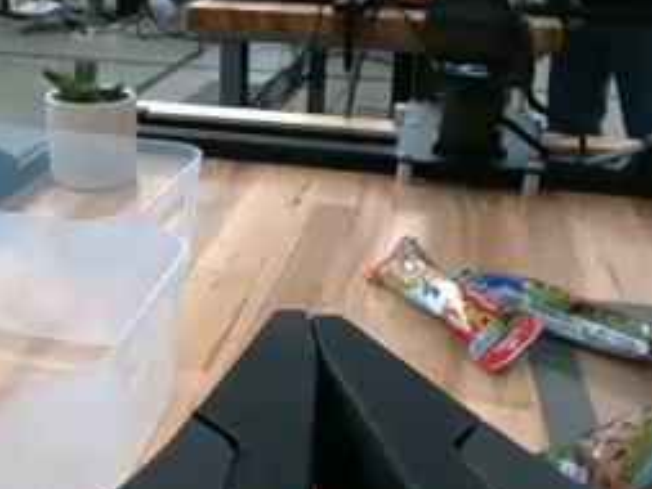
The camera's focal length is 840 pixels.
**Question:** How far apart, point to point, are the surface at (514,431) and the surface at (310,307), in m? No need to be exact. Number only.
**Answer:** 0.15

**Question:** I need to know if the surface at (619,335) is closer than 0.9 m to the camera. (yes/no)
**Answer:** Yes.

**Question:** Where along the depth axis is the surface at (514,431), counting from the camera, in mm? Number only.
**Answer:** 421

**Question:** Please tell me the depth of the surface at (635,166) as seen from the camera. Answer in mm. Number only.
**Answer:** 742

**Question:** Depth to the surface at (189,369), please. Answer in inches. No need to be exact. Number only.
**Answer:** 18

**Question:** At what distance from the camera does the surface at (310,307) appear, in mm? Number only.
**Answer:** 524

